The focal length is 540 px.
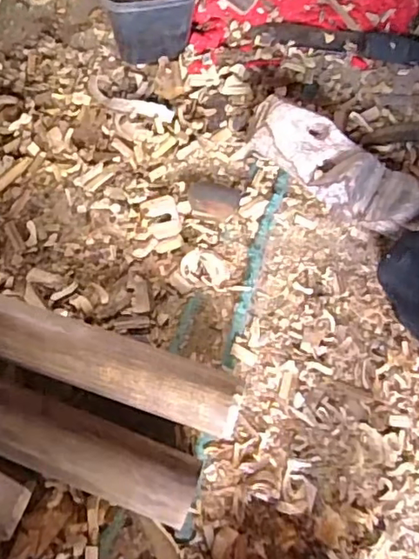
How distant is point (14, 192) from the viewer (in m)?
0.636

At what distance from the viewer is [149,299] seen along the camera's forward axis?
0.607 m

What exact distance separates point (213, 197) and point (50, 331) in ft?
0.772

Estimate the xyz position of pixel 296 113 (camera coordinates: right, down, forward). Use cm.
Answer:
(10.0, -19.0, 60.5)

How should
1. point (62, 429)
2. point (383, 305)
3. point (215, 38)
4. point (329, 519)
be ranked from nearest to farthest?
point (62, 429)
point (329, 519)
point (383, 305)
point (215, 38)

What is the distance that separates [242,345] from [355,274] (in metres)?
0.152

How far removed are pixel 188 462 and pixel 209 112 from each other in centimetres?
39.7

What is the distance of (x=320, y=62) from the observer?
2.236ft

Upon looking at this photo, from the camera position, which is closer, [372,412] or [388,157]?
[372,412]

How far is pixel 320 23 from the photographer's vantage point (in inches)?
27.23

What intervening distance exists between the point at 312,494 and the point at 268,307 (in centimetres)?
18.7

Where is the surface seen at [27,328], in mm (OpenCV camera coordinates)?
(-174, 45, 529)

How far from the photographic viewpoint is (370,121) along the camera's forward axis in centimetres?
66.5

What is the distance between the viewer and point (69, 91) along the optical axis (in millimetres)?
666

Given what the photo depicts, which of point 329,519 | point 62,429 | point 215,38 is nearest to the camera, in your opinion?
point 62,429

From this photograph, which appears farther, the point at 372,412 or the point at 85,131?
the point at 85,131

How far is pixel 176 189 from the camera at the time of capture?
2.104 feet

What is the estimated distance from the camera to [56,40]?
0.685 metres

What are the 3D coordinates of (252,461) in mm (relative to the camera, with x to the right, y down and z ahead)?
(42, 177, 564)

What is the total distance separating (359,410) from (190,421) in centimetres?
17.8

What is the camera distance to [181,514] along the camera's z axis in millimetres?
500

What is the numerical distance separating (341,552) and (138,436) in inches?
8.56
